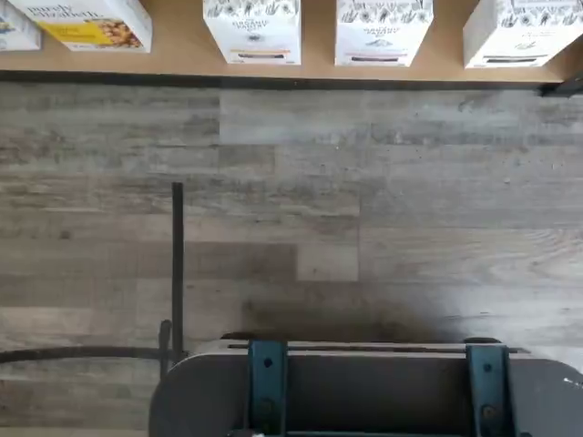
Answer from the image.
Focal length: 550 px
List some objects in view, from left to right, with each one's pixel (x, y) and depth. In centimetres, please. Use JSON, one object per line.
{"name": "white box", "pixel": [125, 25], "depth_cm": 78.7}
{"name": "white box", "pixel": [244, 31], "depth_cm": 74.9}
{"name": "white box", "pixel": [375, 33], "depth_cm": 73.0}
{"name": "white box", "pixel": [497, 33], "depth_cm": 72.2}

